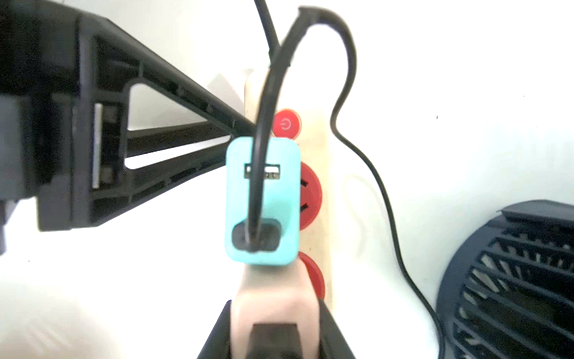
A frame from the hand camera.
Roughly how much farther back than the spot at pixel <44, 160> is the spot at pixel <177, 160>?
4 centimeters
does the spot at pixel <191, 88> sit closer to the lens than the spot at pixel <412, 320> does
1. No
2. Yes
2. Yes
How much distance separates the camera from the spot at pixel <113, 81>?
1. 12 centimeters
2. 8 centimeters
2. 8 centimeters
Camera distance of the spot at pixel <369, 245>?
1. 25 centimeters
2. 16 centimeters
2. 16 centimeters
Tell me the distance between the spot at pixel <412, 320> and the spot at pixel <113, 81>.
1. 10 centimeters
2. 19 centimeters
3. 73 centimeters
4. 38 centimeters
2. 19 centimeters
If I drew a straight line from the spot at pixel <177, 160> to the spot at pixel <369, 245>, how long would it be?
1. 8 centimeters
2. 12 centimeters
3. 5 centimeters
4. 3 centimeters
2. 12 centimeters
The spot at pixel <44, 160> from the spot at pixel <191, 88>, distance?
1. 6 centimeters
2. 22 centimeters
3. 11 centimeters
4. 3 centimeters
1. 6 centimeters
